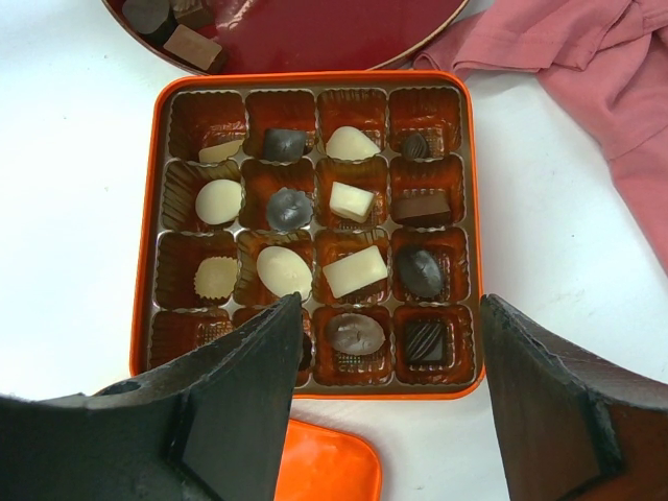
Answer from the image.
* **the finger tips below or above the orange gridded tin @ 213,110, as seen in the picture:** below
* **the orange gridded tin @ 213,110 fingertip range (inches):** 7.9
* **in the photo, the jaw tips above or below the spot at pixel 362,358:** above
